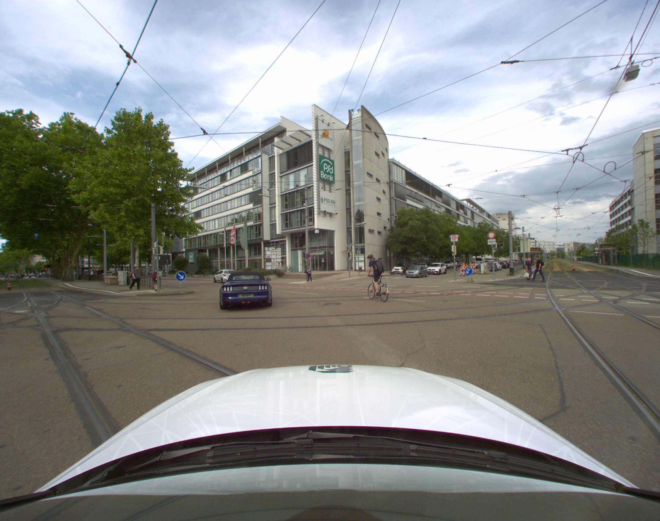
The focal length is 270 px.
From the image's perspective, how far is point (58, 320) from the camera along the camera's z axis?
8.56m

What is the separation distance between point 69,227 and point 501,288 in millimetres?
50143

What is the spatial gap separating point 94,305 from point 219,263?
50.1 metres

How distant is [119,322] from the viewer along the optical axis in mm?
7908

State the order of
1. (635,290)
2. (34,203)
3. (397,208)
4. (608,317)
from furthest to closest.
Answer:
(397,208) → (34,203) → (635,290) → (608,317)

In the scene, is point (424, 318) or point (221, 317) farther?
point (221, 317)

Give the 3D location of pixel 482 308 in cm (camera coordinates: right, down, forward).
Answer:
(483, 150, 853)

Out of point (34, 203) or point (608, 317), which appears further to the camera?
point (34, 203)

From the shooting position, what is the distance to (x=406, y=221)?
4105cm

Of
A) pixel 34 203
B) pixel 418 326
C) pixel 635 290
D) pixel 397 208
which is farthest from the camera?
pixel 397 208

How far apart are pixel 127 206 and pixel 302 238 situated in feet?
91.1

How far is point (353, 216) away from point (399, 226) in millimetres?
8564

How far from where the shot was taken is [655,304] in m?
8.56

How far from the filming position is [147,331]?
6.56 m

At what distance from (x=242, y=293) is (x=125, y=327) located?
3.21 metres

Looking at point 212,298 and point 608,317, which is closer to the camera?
point 608,317

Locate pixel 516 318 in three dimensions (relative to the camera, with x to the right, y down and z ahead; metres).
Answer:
(4.84, 1.49, 7.01)

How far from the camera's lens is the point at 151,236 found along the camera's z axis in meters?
25.2

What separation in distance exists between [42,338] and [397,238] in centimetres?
4117

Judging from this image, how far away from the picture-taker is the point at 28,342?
5769 mm

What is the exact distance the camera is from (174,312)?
31.0 ft

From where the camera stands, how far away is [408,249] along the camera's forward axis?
4206 cm

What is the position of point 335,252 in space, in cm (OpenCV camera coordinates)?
(84, -122, 4268)
